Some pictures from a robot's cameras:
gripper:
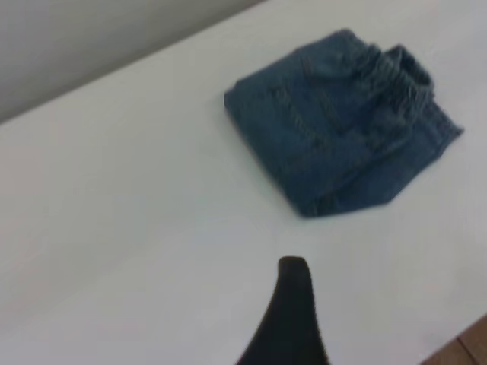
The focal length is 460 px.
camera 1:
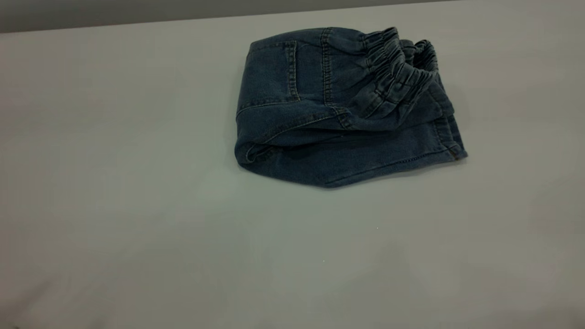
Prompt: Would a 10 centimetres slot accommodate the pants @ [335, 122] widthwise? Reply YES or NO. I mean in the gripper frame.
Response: NO

